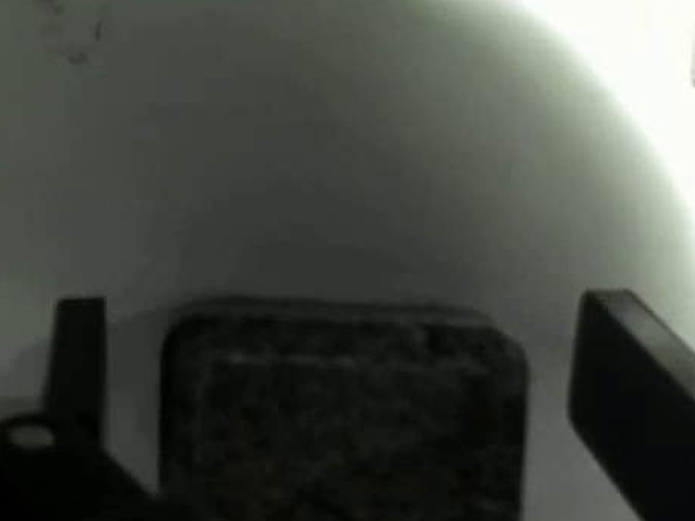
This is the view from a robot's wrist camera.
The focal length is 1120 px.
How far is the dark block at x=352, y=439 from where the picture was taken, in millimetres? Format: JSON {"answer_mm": 166}
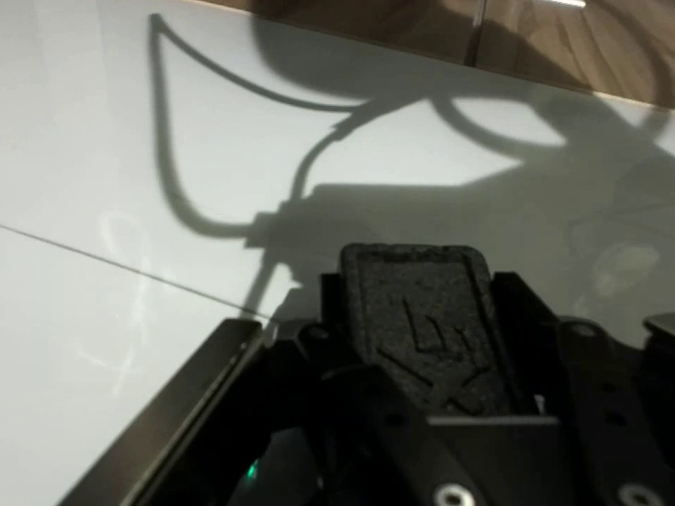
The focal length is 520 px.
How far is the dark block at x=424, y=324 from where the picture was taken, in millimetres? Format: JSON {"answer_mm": 151}
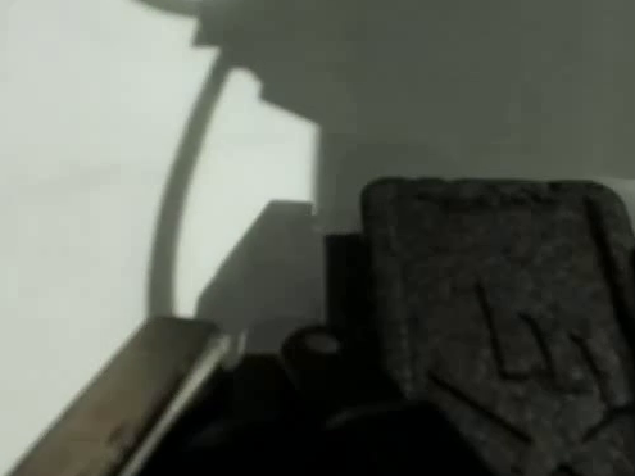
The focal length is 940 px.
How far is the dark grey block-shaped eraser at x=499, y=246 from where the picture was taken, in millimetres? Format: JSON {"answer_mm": 165}
